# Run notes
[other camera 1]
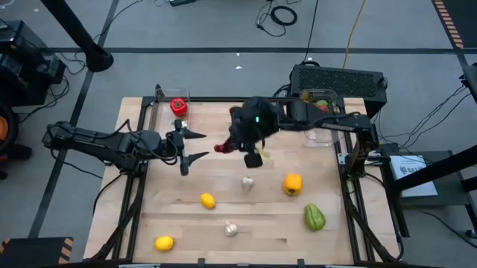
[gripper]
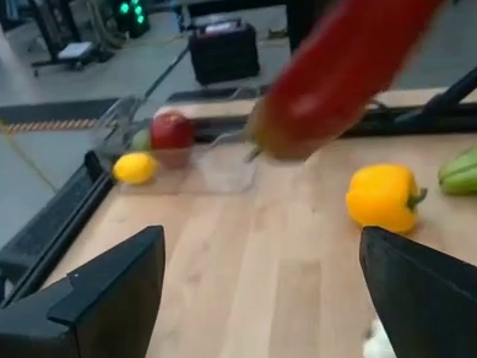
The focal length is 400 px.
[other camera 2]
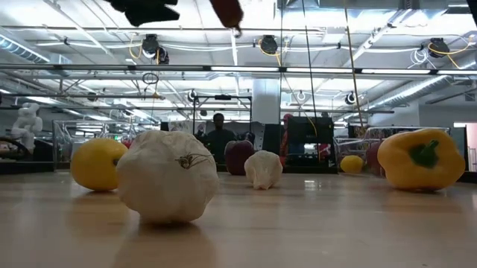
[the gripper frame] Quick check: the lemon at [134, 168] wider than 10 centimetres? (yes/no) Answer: no
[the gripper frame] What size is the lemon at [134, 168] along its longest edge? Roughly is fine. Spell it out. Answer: seven centimetres
